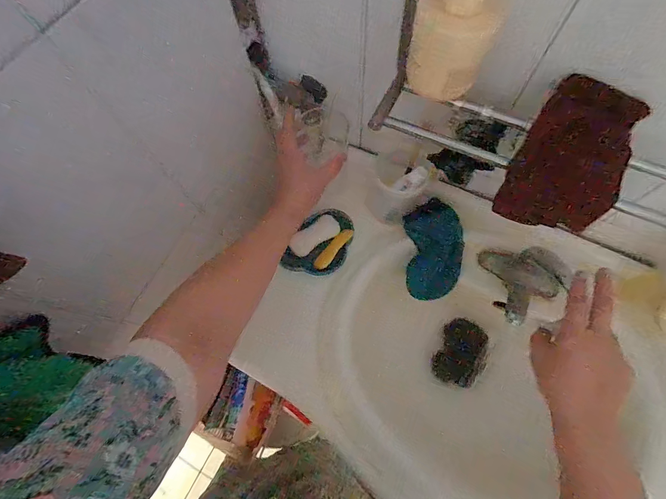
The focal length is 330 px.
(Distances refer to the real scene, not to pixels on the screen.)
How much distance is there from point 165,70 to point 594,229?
0.639m

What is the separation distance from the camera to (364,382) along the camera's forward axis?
1.743 ft

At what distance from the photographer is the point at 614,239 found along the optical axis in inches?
19.79

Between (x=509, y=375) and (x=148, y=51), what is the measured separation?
654 millimetres

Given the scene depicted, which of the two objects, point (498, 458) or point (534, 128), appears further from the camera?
point (498, 458)

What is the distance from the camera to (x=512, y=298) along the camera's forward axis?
19.52 inches

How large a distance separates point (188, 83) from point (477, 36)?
0.333m

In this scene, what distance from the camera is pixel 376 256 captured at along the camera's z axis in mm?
558

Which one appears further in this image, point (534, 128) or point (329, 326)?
point (329, 326)

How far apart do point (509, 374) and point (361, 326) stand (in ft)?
0.802

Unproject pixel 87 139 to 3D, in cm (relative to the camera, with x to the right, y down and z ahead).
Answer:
(-26.1, -11.7, 35.5)

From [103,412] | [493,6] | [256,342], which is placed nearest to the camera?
[103,412]

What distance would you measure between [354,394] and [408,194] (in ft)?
1.062

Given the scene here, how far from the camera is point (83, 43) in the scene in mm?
295

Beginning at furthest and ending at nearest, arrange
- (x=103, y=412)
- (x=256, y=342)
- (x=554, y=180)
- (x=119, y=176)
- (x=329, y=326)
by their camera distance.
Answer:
(x=329, y=326)
(x=256, y=342)
(x=119, y=176)
(x=554, y=180)
(x=103, y=412)

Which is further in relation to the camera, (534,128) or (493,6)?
(534,128)

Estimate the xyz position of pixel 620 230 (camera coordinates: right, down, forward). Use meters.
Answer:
(0.427, -0.028, 0.496)

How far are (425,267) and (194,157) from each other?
0.389 meters

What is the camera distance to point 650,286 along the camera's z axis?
0.477m

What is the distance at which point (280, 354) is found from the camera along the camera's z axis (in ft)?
1.607

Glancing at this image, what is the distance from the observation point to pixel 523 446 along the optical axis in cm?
48.3

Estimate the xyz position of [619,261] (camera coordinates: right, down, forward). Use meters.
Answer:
(0.433, 0.018, 0.505)

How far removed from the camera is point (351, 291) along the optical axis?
55.1 centimetres
